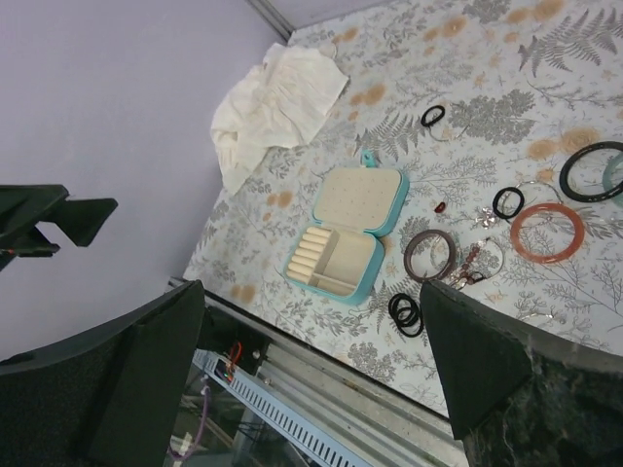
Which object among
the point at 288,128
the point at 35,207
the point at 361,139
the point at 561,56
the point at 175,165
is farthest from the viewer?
the point at 175,165

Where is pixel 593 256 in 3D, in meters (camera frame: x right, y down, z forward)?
(0.302, 0.020, 0.409)

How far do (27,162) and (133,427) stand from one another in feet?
2.67

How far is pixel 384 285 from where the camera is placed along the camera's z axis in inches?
22.01

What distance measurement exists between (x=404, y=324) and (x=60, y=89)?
0.76 metres

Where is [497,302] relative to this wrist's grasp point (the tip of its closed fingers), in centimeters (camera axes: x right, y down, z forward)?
(22.0, 5.8, 30.4)

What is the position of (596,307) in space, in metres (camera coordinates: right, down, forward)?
(0.292, 0.073, 0.391)

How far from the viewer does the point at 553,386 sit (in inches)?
2.62

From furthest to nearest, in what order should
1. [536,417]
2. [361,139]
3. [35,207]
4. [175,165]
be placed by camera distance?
[175,165] > [361,139] > [35,207] > [536,417]

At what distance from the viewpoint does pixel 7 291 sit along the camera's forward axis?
718mm

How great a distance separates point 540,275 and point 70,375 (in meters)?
0.48

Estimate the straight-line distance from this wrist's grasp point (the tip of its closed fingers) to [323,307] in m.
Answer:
0.47

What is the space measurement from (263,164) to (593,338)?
683mm

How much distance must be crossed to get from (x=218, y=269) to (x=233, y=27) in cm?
60.8

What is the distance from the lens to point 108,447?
0.08 m

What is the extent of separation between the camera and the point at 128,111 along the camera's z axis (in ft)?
2.67

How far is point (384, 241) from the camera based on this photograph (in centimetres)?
58.6

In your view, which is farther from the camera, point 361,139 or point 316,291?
point 361,139

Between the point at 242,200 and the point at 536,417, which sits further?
the point at 242,200

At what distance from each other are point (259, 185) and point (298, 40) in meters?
0.42

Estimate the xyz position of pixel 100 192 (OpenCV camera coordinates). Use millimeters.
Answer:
(-455, -97, 804)

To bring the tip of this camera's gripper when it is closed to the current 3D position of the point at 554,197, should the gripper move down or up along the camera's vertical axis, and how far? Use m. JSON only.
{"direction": "up", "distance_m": 0.068}

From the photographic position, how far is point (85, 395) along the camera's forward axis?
72 millimetres

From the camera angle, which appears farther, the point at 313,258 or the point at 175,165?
the point at 175,165

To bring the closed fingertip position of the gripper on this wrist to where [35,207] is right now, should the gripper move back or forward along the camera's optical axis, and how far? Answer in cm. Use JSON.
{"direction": "forward", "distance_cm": 22.9}

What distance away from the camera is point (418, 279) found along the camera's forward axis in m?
0.52

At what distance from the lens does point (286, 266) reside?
65.3 cm
